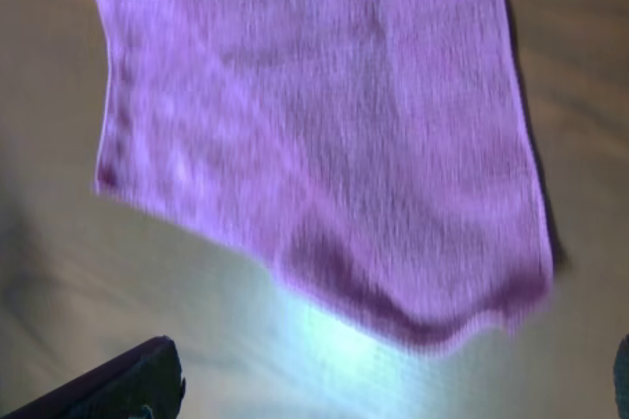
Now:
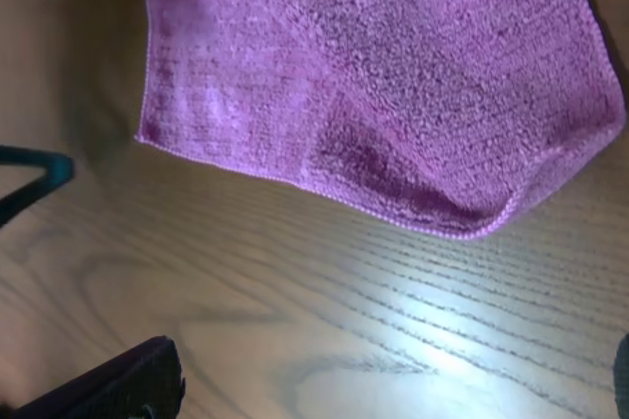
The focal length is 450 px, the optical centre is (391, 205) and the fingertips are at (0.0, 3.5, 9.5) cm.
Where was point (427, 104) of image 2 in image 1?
[397, 241]
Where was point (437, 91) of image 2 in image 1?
[406, 231]
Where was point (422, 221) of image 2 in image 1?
[380, 323]
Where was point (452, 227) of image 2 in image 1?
[403, 335]
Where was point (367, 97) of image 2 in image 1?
[342, 217]
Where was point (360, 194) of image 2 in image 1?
[328, 292]
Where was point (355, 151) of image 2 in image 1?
[327, 257]
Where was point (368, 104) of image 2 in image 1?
[343, 222]
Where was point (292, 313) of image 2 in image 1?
[248, 362]
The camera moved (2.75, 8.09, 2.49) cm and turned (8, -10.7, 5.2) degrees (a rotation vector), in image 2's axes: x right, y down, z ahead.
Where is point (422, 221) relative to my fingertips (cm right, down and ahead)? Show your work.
Match in image 1: (380, 323)
Lens distortion: small
Corrected for the turn = (380, 323) rotated by (-8, 10.7, -5.2) degrees = (481, 392)
Shift in y = 392 − 221 = 171 px
Pixels from centre = 392 − 205 = 187 px
Depth = (focal length × move down − pixels from centre × move ahead) / shift = (450 × 8.09 − 187 × 2.49) / 171 = (3640.5 − 465.63) / 171 = 3174.87 / 171 = 18.6 cm
Right of the camera = (x − centre x) × depth / focal length = (422 − 391) × 18.6 / 450 = 1.3 cm
Down from the camera = (y − centre y) × depth / focal length = (221 − 205) × 18.6 / 450 = 0.7 cm
From the fingertips = (right, down, depth) − fingertips = (1.3, 0.7, 18.6) − (0.0, 3.5, 9.5) = (1.3, -2.8, 9.1) cm
Between the fingers? no
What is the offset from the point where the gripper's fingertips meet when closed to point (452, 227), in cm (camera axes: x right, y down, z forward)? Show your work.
Match in image 1: (403, 335)
Lens distortion: small
Corrected for the turn = (403, 335) rotated by (-8, 10.7, -5.2) degrees = (507, 405)
Shift in y = 405 − 227 = 178 px
Pixels from centre = 405 − 205 = 200 px
Depth = (focal length × move down − pixels from centre × move ahead) / shift = (450 × 8.09 − 200 × 2.49) / 178 = (3640.5 − 498) / 178 = 3142.5 / 178 = 17.7 cm
Right of the camera = (x − centre x) × depth / focal length = (452 − 391) × 17.7 / 450 = 2.4 cm
Down from the camera = (y − centre y) × depth / focal length = (227 − 205) × 17.7 / 450 = 0.9 cm
From the fingertips = (right, down, depth) − fingertips = (2.4, 0.9, 17.7) − (0.0, 3.5, 9.5) = (2.4, -2.6, 8.2) cm
Between the fingers? no
